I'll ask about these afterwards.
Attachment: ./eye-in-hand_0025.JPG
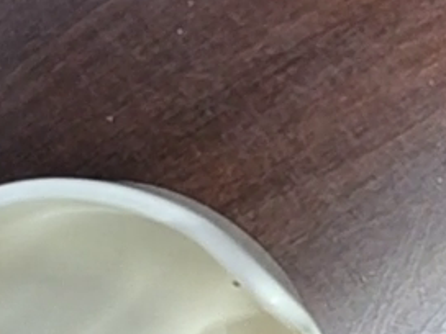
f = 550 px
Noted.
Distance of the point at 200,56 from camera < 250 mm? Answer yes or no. yes
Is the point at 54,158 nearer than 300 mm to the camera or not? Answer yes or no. yes
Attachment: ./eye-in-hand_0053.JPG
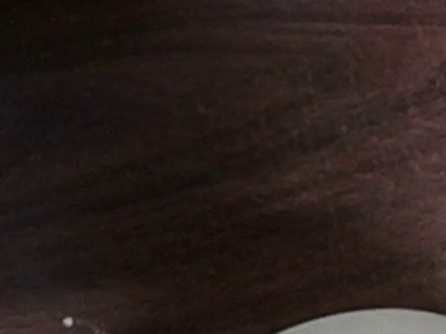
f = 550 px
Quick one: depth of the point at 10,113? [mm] Around 147 mm.
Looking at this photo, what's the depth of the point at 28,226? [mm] Estimated at 147 mm.
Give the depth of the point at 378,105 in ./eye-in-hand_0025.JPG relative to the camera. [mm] It's roughly 156 mm from the lens.
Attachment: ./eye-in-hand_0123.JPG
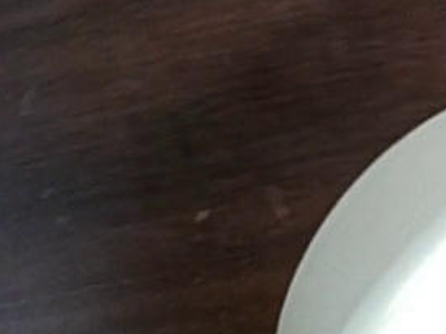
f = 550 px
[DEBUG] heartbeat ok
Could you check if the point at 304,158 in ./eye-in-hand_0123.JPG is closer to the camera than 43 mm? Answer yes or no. no
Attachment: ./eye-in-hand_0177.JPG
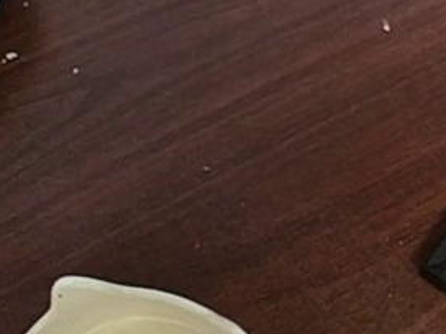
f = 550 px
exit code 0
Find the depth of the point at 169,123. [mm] Depth: 317 mm.
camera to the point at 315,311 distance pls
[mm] Maybe 258 mm.
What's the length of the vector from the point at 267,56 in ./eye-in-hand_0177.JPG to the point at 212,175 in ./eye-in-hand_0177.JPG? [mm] It comes to 85 mm.
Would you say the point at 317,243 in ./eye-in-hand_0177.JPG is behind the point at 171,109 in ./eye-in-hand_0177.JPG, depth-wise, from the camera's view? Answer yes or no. no
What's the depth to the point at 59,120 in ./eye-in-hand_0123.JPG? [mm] I'd estimate 102 mm.
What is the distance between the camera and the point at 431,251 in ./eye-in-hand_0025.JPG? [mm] 155 mm from the camera.
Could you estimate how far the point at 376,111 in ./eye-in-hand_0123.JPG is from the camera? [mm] It's 101 mm away.
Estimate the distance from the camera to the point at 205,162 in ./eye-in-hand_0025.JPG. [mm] Maybe 158 mm.
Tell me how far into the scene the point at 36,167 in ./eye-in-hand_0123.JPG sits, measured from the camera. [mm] That's 104 mm.
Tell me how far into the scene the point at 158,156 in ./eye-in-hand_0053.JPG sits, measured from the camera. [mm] The depth is 147 mm.
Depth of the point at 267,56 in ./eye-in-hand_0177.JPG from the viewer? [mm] Around 330 mm.
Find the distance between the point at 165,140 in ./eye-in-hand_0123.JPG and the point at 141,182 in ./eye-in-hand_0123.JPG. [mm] Looks like 9 mm.
